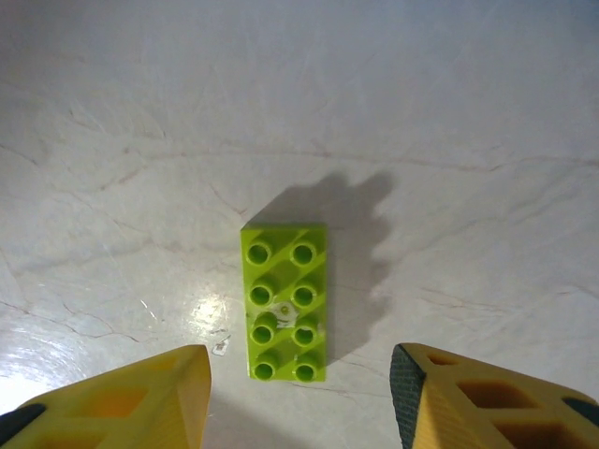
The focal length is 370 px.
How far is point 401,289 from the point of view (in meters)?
0.144

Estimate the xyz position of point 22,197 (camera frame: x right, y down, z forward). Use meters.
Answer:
(-0.111, -0.011, 0.149)

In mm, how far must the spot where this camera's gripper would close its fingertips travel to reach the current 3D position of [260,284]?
44

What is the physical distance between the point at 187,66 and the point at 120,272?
0.286ft

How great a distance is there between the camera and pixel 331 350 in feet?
0.504

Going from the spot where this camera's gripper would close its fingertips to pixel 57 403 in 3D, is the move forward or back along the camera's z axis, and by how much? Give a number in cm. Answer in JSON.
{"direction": "back", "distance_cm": 3.0}

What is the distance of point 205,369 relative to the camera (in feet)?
0.293

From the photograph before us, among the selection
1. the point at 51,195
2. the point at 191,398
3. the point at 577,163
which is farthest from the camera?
the point at 51,195

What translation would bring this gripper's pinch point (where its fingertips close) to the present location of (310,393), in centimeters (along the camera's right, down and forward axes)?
(0.5, 3.8, 6.7)

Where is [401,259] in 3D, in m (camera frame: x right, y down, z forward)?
(0.041, 0.013, 0.141)

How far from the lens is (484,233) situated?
0.136 m

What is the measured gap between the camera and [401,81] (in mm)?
126

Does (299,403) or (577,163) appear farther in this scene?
(299,403)

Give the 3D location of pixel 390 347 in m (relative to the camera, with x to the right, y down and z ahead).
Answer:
(0.039, 0.050, 0.151)

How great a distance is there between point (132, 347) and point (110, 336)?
0.011 m

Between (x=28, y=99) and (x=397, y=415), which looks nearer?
(x=397, y=415)

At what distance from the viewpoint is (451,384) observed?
0.224ft

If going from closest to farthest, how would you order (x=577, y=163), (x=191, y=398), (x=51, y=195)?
(x=191, y=398) → (x=577, y=163) → (x=51, y=195)

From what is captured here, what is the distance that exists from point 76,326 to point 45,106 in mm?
93

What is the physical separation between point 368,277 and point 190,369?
3.35 inches

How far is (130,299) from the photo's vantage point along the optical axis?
0.156 metres

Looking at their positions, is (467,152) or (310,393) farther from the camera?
(310,393)

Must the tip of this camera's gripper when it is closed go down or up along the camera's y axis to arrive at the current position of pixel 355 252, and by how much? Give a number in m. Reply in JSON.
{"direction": "up", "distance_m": 0.025}

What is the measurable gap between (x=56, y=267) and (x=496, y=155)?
0.180m

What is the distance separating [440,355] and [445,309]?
6.9cm

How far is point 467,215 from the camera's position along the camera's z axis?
13.5 cm

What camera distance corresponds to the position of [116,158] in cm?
14.1
